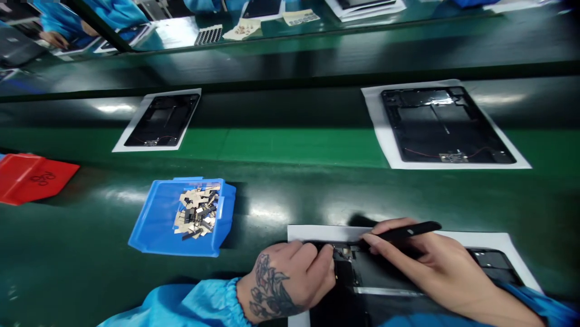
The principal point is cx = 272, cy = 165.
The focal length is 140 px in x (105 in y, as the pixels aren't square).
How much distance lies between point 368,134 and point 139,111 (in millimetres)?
649

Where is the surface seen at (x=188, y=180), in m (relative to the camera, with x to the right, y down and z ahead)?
(-0.131, 0.032, 0.226)

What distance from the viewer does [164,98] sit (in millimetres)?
451

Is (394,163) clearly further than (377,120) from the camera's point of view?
No

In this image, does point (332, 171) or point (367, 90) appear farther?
point (367, 90)

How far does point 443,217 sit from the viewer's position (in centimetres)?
20.7

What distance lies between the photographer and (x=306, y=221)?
0.768 feet

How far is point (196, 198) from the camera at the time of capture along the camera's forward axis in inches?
10.63

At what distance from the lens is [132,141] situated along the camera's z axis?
387 millimetres

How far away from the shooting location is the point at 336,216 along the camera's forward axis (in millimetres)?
230

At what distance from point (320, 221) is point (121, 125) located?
0.62 metres

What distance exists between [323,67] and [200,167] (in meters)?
1.01

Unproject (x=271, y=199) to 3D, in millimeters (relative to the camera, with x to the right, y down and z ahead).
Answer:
(-1, 82, 258)

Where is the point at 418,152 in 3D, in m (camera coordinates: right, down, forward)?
(0.266, -0.028, 0.261)

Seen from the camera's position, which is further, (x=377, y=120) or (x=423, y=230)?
(x=377, y=120)

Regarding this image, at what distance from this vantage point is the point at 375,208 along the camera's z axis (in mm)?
226

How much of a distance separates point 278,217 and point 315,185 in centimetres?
9.4

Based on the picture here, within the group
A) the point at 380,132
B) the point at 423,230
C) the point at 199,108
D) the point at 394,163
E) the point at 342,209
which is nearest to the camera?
the point at 423,230

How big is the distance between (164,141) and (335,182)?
16.68 inches

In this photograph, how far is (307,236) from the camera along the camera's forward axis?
0.22 metres

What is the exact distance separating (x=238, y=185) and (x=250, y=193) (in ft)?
0.11

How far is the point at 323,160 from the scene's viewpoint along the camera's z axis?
28.7 cm

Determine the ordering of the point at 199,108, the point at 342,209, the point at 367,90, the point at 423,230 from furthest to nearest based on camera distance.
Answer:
the point at 199,108 > the point at 367,90 > the point at 342,209 > the point at 423,230
